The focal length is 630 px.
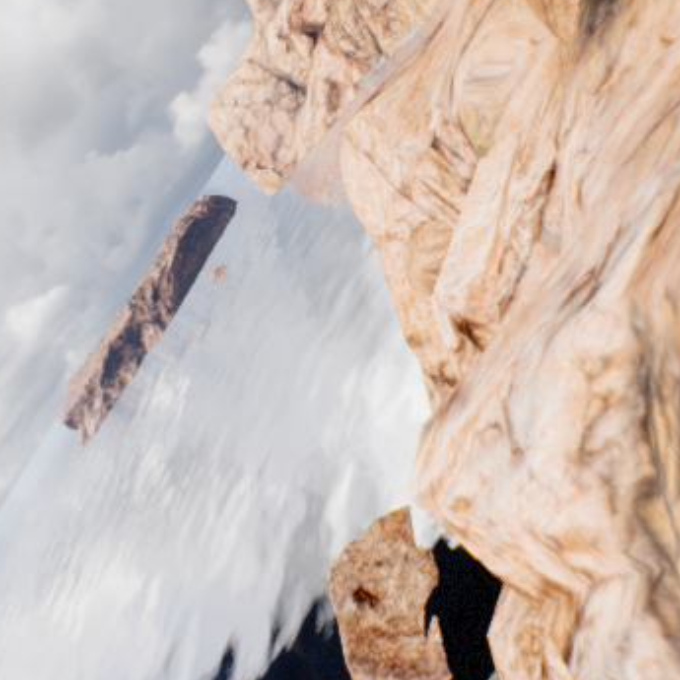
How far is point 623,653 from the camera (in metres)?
7.18

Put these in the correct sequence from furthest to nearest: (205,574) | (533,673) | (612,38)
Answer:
(205,574) > (533,673) > (612,38)

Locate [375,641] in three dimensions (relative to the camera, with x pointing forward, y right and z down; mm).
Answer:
(41728, 1916, 17300)

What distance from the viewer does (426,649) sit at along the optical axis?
130 ft

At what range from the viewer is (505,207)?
1684cm

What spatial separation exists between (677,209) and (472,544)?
6.47 metres

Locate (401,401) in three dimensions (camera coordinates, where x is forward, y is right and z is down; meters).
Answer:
(55.47, 5.01, 4.56)

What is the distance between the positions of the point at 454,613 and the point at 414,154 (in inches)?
1046

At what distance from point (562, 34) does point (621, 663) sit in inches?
546

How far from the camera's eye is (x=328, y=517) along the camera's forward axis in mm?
56350

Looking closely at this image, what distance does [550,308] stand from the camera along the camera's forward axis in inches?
358

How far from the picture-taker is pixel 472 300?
57.0ft

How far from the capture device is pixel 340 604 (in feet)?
149

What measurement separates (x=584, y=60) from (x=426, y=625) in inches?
1385

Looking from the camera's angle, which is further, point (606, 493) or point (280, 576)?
point (280, 576)

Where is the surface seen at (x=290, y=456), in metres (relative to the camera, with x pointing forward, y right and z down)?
(69.16, -5.33, 11.45)

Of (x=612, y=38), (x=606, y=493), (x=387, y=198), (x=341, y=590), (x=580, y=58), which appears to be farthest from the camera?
(x=341, y=590)

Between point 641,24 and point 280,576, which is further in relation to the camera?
point 280,576

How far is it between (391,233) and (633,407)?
29899mm

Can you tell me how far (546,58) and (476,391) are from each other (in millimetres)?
10896

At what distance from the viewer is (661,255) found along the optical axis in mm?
6019

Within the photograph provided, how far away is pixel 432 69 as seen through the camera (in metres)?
25.0

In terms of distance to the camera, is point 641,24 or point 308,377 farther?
point 308,377
